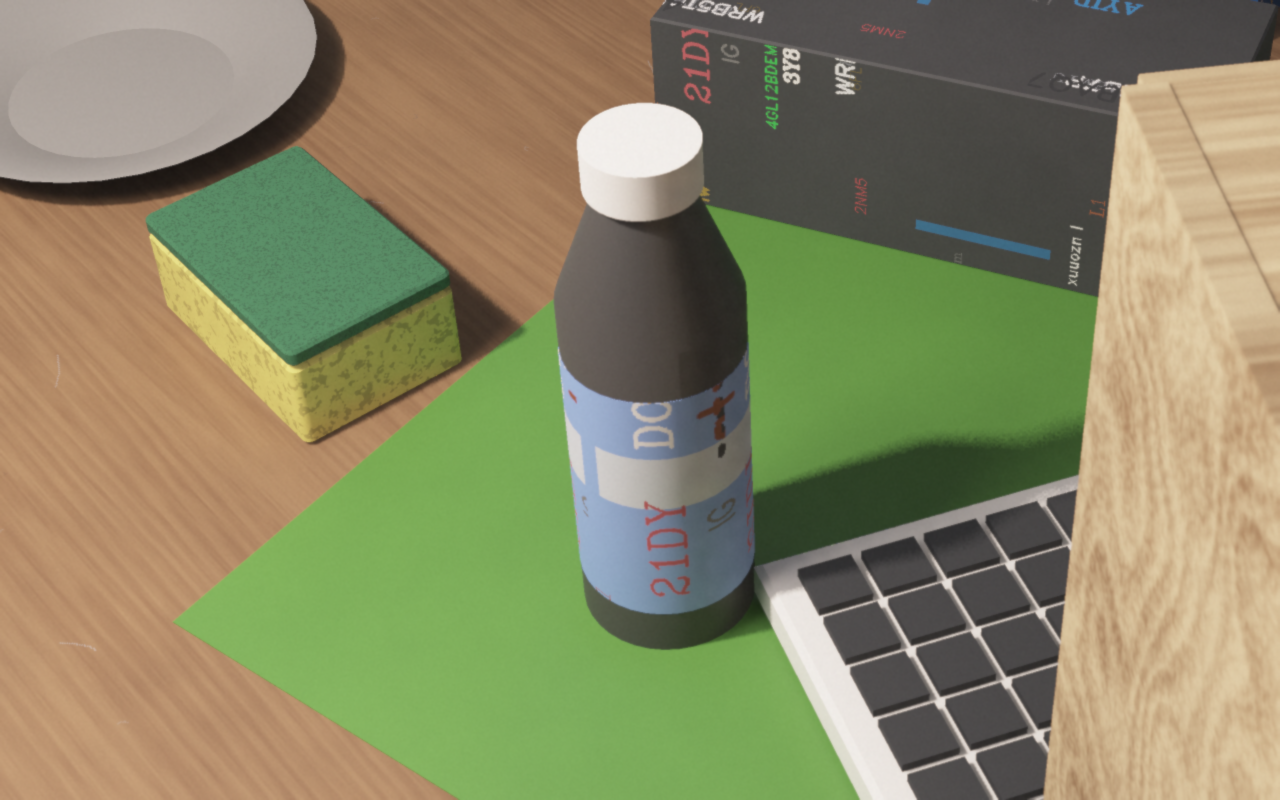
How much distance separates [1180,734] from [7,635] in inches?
15.05

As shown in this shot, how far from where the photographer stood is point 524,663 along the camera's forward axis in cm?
61.8

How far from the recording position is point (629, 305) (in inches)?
21.29

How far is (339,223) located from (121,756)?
192mm

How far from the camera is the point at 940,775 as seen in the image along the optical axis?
56.1 cm

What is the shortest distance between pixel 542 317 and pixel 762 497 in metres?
0.111

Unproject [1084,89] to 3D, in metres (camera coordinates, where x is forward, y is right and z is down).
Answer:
(0.681, 0.137, -0.095)

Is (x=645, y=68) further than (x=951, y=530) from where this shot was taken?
Yes

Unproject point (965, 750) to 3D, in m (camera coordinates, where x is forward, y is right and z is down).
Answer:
(0.570, 0.084, 0.090)

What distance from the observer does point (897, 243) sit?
0.741 meters

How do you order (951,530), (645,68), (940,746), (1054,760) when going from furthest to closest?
(645,68) → (951,530) → (940,746) → (1054,760)

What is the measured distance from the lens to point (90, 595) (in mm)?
647

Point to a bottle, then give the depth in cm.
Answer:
[656,387], 55.2 cm

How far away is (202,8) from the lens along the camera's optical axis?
2.829ft

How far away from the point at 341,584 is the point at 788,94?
217mm

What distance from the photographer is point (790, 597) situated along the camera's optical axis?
0.612 metres

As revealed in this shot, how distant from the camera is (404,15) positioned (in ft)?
2.848

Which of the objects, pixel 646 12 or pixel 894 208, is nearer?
pixel 894 208
